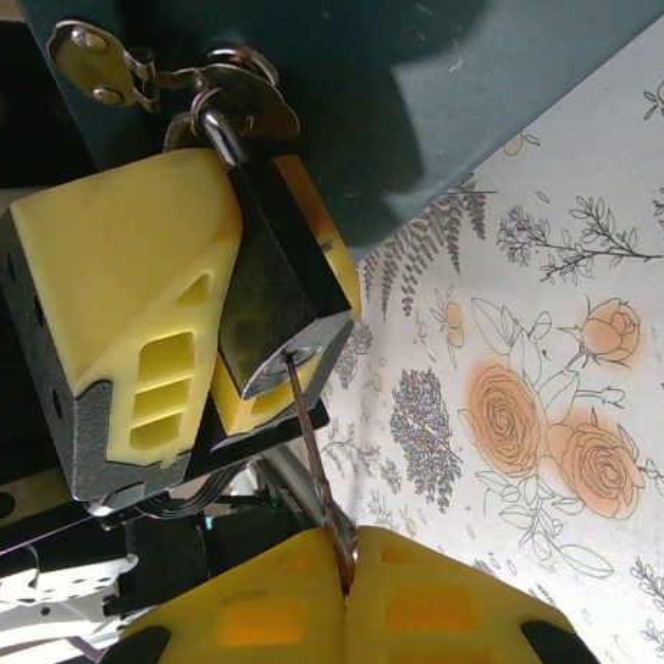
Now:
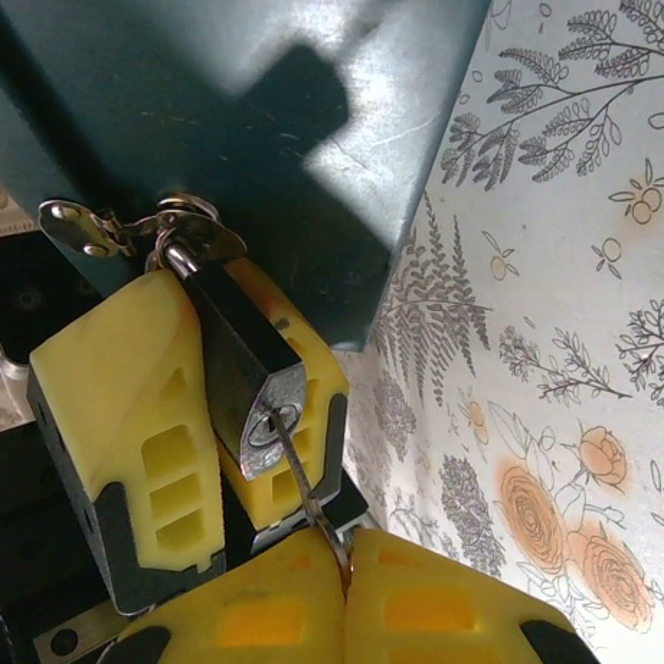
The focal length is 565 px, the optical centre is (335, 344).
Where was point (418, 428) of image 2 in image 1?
[373, 347]
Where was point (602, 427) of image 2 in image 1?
[617, 298]
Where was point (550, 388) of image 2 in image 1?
[557, 267]
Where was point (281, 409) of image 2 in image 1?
moved
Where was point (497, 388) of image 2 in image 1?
[486, 281]
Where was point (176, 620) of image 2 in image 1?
on the gripper
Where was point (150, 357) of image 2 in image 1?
moved
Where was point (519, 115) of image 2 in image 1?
out of view
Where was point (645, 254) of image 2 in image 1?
out of view
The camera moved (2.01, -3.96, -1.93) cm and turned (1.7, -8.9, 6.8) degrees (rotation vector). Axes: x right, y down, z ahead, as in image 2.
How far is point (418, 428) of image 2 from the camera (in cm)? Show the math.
Same point in image 1: (373, 347)
Lens distortion: small
With the camera's turn undone = (373, 347) rotated by (-1.7, 8.9, -6.8) degrees = (464, 354)
Disparity in y = 354 − 428 = -74 px
Pixels from centre = 354 − 344 = 10 px
Depth = (focal length × move down − pixels from centre × move ahead) ÷ disparity = (565 × (-3.96) − 10 × (-1.93)) ÷ (-74) = (-2237.4 − (-19.3)) ÷ (-74) = -2218.1 ÷ (-74) = 30.0 cm
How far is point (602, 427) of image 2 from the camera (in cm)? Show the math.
Same point in image 1: (617, 298)
Lens distortion: small
With the camera's turn undone = (617, 298) rotated by (-1.7, 8.9, -6.8) degrees = (728, 270)
Disparity in y = 270 − 427 = -157 px
Pixels from centre = 270 − 344 = -74 px
Depth = (focal length × move down − pixels from centre × move ahead) ÷ disparity = (565 × (-3.96) − (-74) × (-1.93)) ÷ (-157) = (-2237.4 − 142.82) ÷ (-157) = -2380.22 ÷ (-157) = 15.2 cm
